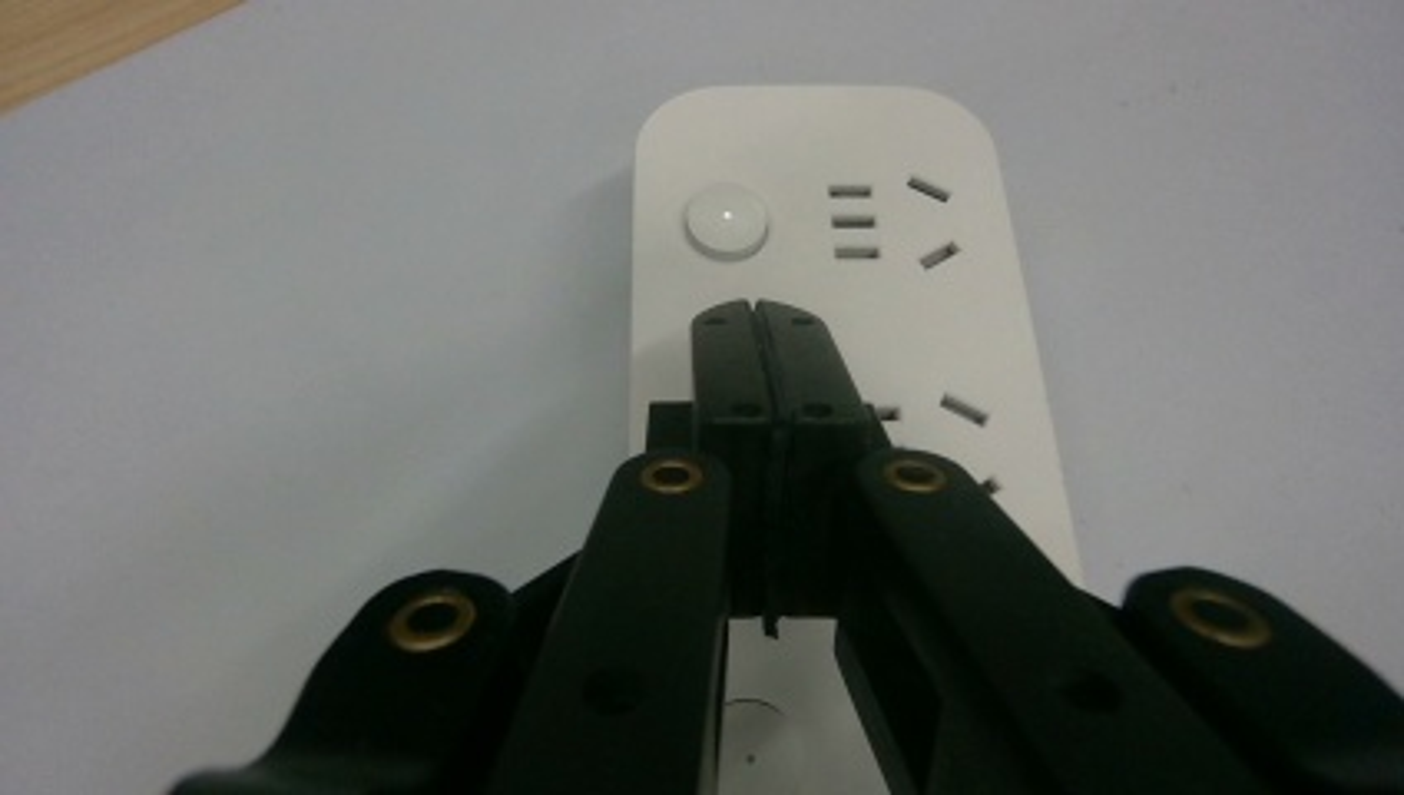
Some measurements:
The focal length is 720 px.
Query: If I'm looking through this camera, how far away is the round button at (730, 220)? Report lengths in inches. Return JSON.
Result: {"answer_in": 5.0}
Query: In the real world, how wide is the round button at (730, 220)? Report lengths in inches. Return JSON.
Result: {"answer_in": 0.6}
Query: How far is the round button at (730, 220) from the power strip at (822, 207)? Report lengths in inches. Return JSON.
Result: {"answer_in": 0.7}
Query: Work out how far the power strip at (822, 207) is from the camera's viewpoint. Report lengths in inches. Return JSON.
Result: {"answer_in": 5.1}
